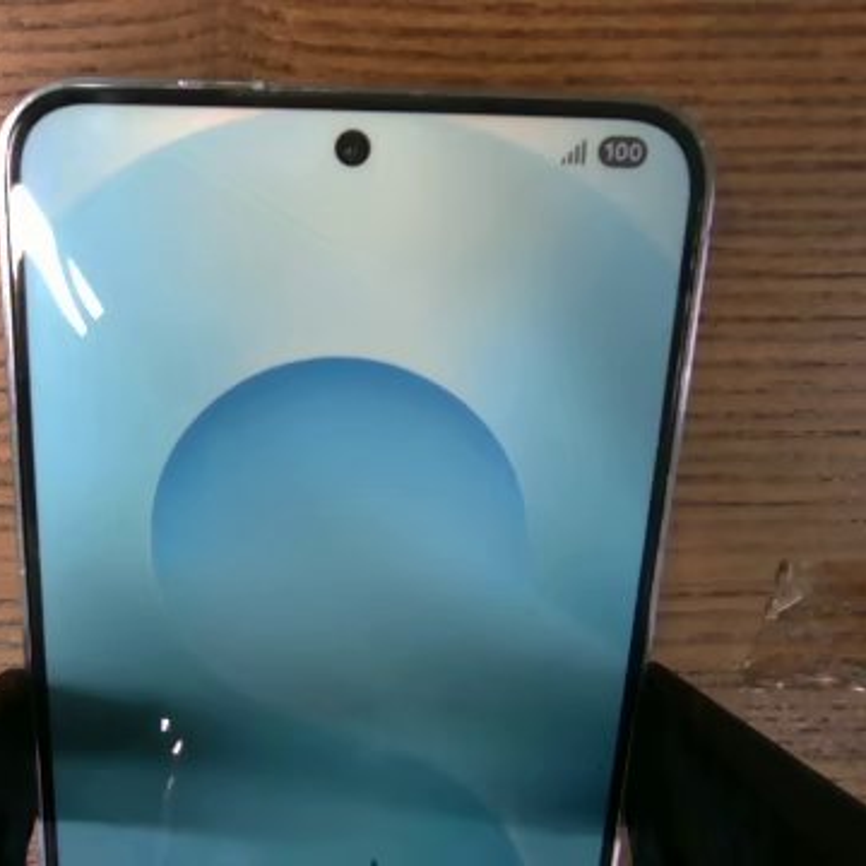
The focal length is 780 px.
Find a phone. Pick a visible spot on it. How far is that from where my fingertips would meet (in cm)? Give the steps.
Where the fingertips would meet: at (326, 710), depth ≈ 9.5 cm
Phone: at (357, 287), depth ≈ 7.4 cm
Forward = object depth − fingertip depth = 7.4 − 9.5 = -2.1 cm
Right of the fingertips ≈ 0.3 cm
Down from the fingertips ≈ -4.8 cm
Straight-line distance = √(forward² + right² + down²) = √((-2.1)² + 0.3² + (-4.8)²) = 5.2 cm
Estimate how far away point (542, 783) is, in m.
0.09
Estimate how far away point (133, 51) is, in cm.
8.1
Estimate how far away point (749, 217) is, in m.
0.08
